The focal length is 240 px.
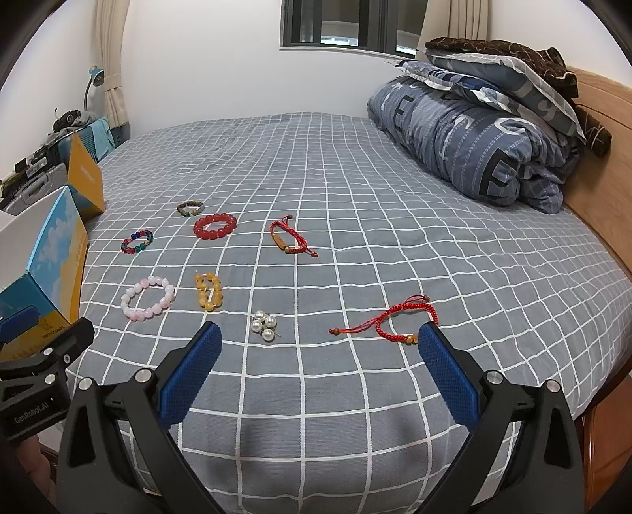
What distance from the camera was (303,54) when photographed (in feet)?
2.894

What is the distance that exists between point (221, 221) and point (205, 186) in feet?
0.651

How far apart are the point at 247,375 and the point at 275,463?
0.260ft

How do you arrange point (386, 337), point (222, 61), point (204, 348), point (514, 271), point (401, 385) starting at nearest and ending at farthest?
point (204, 348), point (401, 385), point (386, 337), point (514, 271), point (222, 61)

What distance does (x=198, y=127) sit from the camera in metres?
0.971

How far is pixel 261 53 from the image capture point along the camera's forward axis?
2.811 feet

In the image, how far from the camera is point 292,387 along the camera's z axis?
176 millimetres

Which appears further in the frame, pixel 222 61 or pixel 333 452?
pixel 222 61

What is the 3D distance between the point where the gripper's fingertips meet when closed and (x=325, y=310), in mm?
119

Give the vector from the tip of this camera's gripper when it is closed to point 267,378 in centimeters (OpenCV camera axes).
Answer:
(-4.7, 6.4, 5.1)

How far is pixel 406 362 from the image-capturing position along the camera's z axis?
0.651 ft

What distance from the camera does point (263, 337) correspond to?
21.6cm

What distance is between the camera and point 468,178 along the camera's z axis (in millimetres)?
493

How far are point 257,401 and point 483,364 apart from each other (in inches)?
8.26

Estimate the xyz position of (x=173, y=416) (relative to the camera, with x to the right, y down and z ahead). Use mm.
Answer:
(-48, 52, 55)

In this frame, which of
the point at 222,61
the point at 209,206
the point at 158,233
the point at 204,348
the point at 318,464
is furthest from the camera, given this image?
the point at 222,61

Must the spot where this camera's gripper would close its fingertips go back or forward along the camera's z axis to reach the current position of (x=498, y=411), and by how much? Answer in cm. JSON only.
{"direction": "back", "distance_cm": 8.3}

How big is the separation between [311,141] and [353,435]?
0.910 metres

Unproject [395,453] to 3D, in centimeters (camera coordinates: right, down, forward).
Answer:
(5.3, 14.3, 12.9)

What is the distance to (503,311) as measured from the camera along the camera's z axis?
233mm

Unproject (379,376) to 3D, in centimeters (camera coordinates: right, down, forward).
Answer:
(4.9, 10.2, 18.7)

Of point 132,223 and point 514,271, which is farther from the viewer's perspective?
point 132,223

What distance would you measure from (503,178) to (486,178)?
0.044m

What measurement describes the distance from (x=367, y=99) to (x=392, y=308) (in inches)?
46.77

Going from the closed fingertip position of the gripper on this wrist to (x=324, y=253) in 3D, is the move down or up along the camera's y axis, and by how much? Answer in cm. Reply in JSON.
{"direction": "up", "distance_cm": 4.2}

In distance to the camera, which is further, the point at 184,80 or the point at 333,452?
the point at 184,80

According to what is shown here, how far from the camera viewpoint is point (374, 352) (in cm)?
20.7
